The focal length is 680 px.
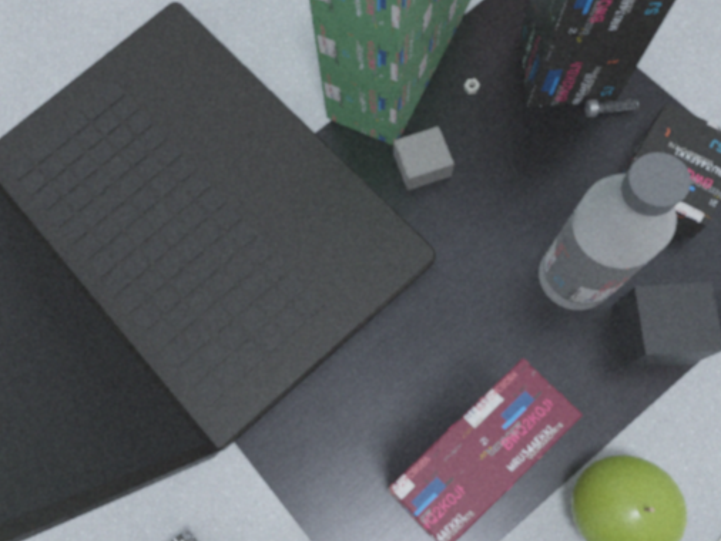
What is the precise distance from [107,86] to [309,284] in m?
0.24

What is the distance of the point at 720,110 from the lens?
54.8 centimetres

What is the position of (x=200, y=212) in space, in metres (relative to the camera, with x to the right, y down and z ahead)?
(-0.124, -0.044, 0.521)

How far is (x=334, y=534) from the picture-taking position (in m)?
0.46

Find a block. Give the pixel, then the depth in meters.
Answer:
(423, 158), 0.520 meters

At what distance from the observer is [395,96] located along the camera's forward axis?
48.2cm

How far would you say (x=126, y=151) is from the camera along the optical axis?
1.773ft

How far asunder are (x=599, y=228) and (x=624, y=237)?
0.58 inches

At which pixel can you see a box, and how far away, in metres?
(483, 454), 0.320 metres

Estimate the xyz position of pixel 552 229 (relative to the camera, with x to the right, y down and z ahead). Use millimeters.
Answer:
(142, -30, 521)

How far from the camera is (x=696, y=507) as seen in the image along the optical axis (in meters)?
0.46

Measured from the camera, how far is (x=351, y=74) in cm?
48.3

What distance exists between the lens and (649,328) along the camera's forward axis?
446 mm

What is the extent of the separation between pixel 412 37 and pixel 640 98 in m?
0.21

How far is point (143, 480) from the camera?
38.5 cm
